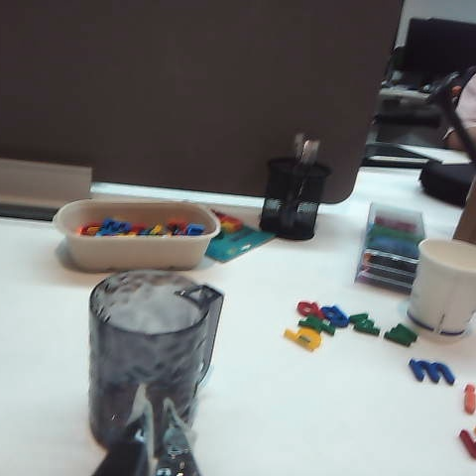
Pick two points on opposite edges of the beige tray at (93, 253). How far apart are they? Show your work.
Real size: about 16.6 cm
Opposite edges: (63, 235), (216, 235)
Apparent size = 216 - 63 = 153 px
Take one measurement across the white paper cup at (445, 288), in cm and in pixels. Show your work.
Real size: about 9.7 cm
Opposite edges: (429, 330), (465, 242)
Apparent size = sqrt((465 - 429)^2 + (330 - 242)^2) = 95 px
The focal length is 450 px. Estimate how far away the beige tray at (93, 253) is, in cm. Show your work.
Distance from the camera = focal length * real size / apparent size = 450 * 16.6 / 153 = 48.8 cm
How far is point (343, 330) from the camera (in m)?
0.45
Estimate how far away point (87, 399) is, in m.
0.33
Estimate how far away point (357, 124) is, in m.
0.68
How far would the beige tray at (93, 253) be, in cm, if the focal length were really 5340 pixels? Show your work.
Distance from the camera = focal length * real size / apparent size = 5340 * 16.6 / 153 = 579.4 cm
